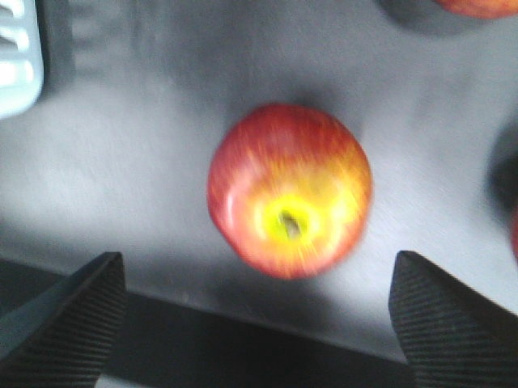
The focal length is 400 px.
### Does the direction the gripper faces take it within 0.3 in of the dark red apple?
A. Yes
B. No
B. No

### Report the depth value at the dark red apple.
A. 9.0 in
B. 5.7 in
B. 5.7 in

